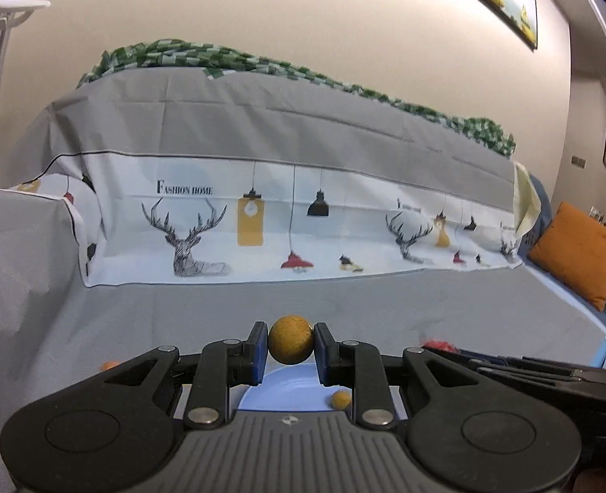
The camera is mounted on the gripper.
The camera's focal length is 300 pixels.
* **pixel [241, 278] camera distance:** 595 millimetres.
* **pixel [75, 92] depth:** 456 millimetres.
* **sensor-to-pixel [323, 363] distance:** 104 millimetres.
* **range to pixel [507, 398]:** 56 millimetres.
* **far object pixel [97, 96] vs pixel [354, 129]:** Pixel [354, 129].
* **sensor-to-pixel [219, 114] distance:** 605 millimetres.
